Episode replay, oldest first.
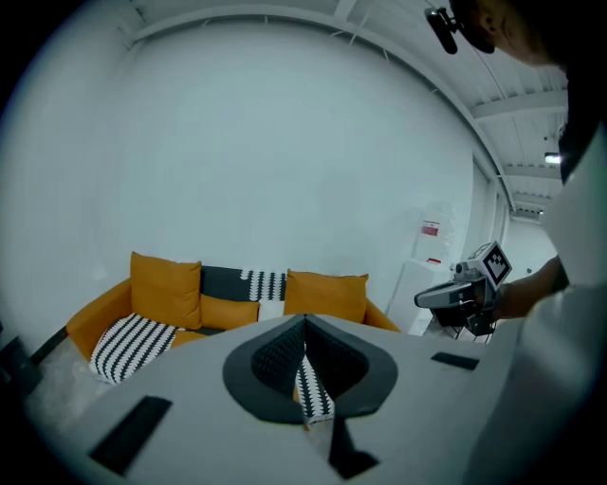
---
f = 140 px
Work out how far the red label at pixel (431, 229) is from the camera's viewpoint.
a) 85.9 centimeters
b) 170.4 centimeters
a) 85.9 centimeters
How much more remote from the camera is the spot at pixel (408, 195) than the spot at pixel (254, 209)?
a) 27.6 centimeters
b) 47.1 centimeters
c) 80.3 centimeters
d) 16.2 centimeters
d) 16.2 centimeters
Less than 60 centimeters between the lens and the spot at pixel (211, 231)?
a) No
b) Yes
a) No
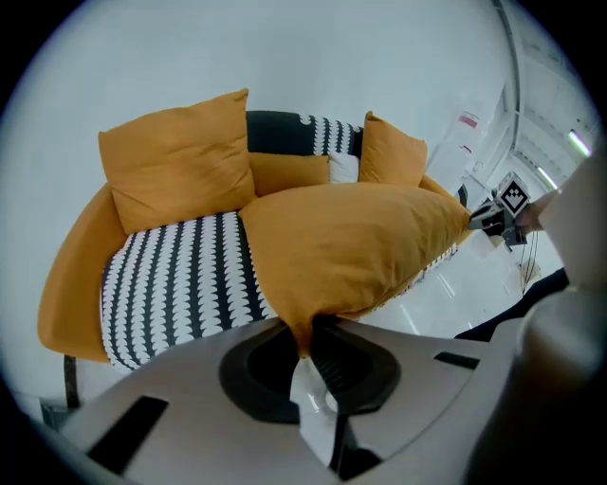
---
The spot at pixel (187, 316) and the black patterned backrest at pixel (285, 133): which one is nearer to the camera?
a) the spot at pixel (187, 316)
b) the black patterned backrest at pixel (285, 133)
a) the spot at pixel (187, 316)
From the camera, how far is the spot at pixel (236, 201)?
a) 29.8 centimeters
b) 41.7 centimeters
b) 41.7 centimeters
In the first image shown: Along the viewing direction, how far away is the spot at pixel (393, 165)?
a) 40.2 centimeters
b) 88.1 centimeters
b) 88.1 centimeters
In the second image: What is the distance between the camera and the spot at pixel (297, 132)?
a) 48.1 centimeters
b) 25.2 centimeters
a) 48.1 centimeters
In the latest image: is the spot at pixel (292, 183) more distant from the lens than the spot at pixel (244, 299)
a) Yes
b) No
a) Yes
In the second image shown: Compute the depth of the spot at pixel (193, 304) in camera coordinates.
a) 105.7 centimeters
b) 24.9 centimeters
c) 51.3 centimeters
b) 24.9 centimeters
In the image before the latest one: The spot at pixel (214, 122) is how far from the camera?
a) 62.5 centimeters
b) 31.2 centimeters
a) 62.5 centimeters
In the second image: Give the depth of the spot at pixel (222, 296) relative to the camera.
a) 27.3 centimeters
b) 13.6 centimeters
a) 27.3 centimeters
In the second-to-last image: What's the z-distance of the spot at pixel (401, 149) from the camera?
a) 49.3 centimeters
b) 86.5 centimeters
b) 86.5 centimeters
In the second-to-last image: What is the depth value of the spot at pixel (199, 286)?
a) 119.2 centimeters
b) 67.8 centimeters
b) 67.8 centimeters
